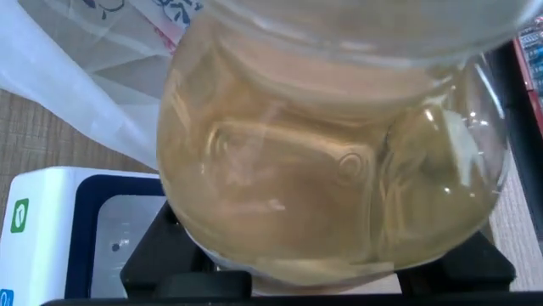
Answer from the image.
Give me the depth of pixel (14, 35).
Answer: Approx. 14.0 cm
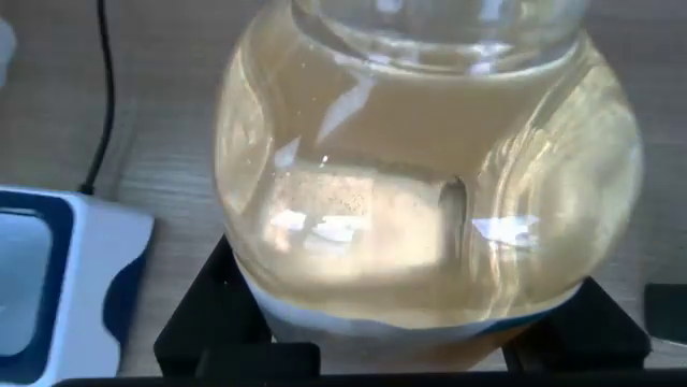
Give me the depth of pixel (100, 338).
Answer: Approx. 21.3 cm
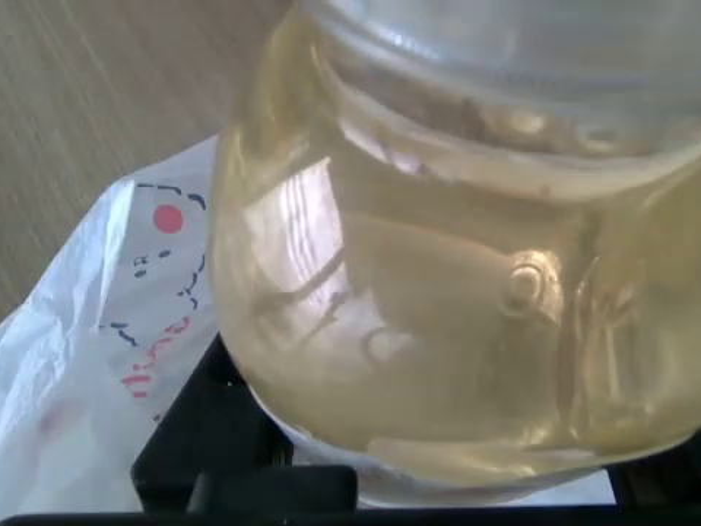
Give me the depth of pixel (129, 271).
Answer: Approx. 19.1 cm
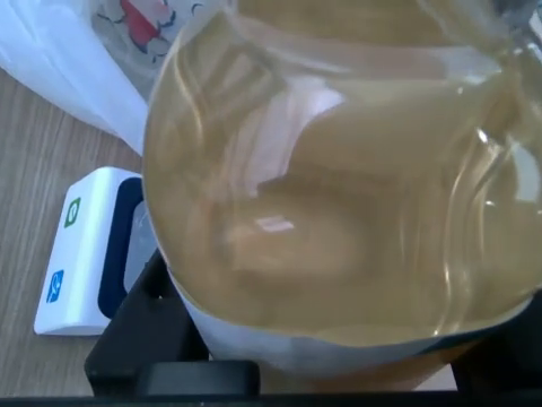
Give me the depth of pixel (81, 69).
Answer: Approx. 23.5 cm
